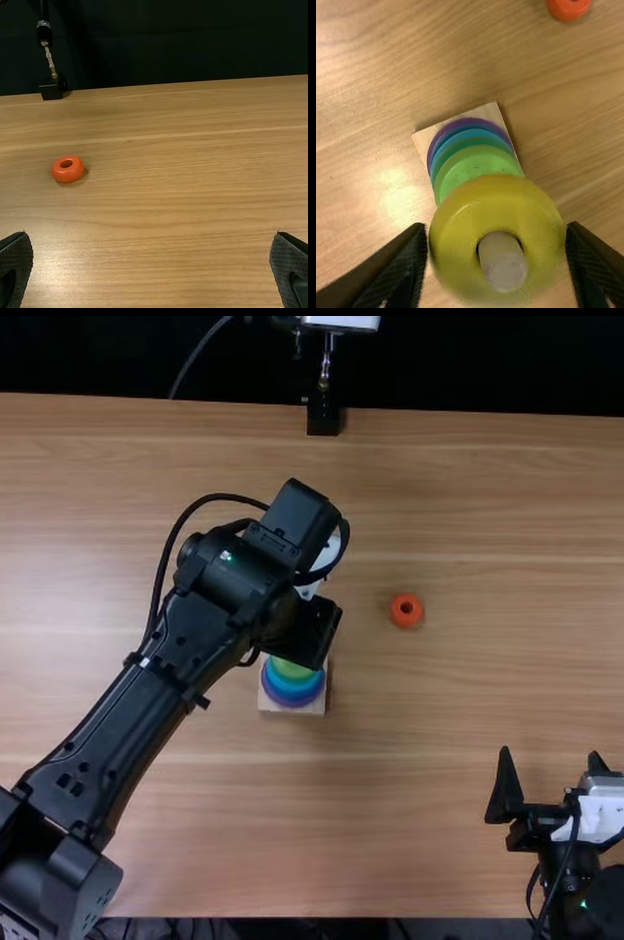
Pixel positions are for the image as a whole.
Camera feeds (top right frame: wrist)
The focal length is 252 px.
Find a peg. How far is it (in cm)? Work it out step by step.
Position in the image: (502, 260)
Opposite edges: (496, 232), (510, 291)
Apparent size = √((510 − 496)² + (291 − 232)²) = 61 px
Actual size ≈ 1.7 cm
Depth = focal length × actual size / apparent size = 252 × 1.7 / 61 = 7.0 cm
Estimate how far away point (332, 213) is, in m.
0.24
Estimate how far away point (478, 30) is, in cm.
23.4
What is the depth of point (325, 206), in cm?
24.2
